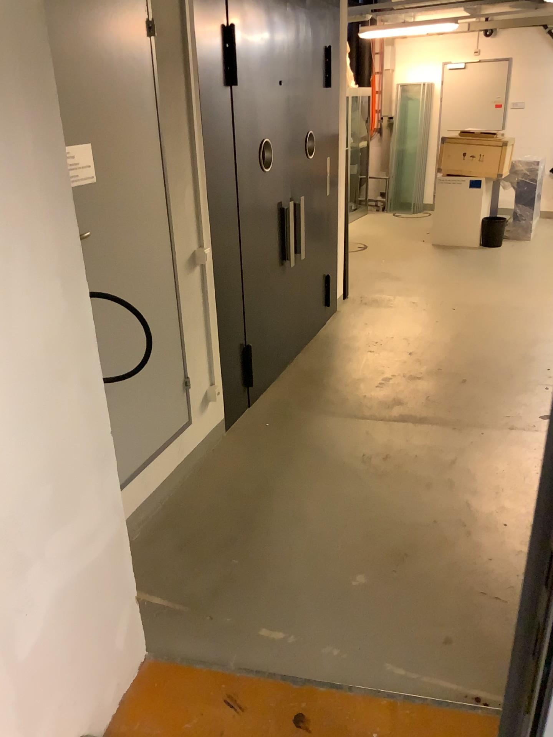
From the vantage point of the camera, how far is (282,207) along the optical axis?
4.29 m

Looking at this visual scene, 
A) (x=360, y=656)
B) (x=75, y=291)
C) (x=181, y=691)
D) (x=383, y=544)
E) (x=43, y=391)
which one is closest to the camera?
(x=43, y=391)

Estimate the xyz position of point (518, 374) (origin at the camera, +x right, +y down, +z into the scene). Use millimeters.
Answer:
(1742, 99, 4391)

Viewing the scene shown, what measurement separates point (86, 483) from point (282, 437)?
7.04 ft

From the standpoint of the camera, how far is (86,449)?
1597 millimetres

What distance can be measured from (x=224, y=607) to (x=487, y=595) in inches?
41.2

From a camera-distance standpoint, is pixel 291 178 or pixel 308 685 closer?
pixel 308 685

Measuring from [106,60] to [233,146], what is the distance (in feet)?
4.04

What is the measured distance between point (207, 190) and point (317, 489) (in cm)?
163

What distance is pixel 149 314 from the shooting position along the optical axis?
9.04ft

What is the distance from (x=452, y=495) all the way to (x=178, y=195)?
78.3 inches

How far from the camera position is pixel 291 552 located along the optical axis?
8.91 ft

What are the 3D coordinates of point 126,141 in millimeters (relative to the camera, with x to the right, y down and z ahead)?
(-594, -878, 2451)

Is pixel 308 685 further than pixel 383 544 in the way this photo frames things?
No

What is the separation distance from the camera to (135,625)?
189 centimetres

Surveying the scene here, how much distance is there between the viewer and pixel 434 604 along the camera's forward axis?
2406 mm

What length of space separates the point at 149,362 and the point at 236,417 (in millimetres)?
1215

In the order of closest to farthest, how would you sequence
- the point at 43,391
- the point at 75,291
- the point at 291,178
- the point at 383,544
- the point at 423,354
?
1. the point at 43,391
2. the point at 75,291
3. the point at 383,544
4. the point at 291,178
5. the point at 423,354

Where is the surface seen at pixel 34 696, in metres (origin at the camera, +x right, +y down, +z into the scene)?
(-0.57, 0.79, 1.45)

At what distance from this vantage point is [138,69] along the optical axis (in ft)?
8.13

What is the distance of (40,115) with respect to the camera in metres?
1.31

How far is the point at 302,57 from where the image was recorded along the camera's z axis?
4457 mm

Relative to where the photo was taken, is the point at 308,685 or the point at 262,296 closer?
the point at 308,685
